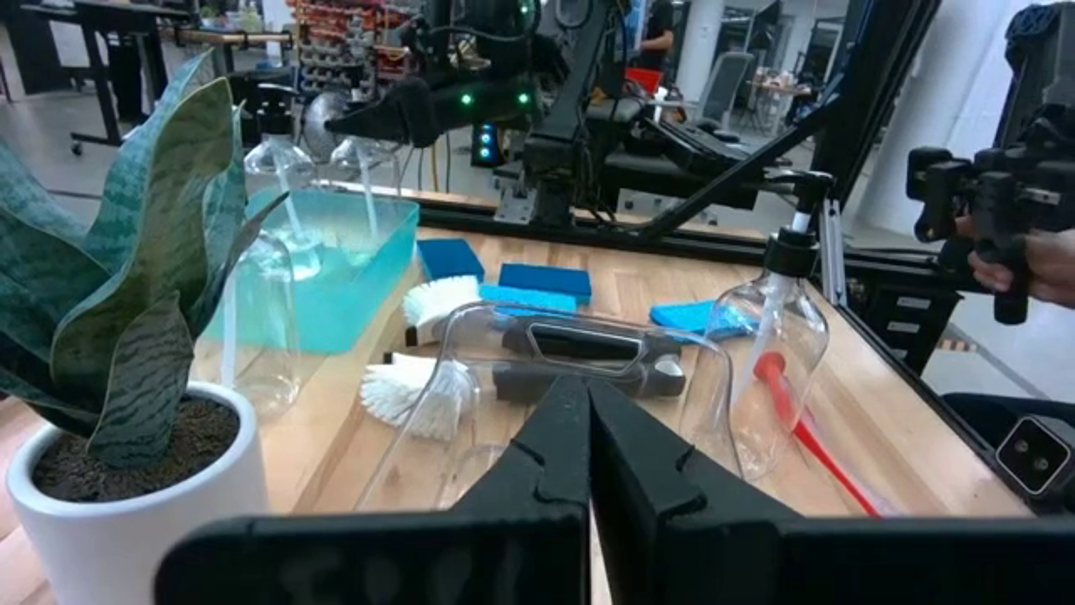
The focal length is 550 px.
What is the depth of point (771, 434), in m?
0.382
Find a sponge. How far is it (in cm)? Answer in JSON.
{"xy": [449, 259], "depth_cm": 64.6}
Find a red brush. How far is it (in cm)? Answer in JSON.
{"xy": [770, 362], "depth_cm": 35.5}
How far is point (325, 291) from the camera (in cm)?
46.2
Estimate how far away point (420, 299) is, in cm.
54.3
